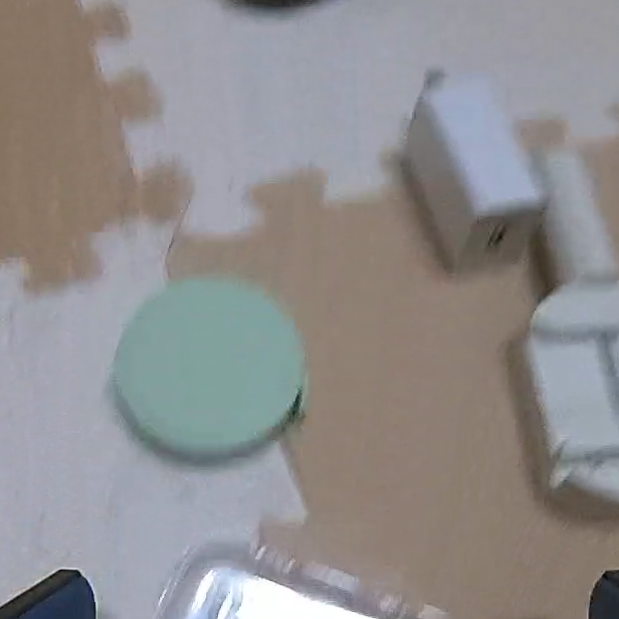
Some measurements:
Would the round lid mostly fit inside a crop of the image's left half? Answer in JSON.
Answer: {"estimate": "yes"}
Which side of the photo is the round lid on, left or right? Answer in JSON.
Answer: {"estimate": "left"}
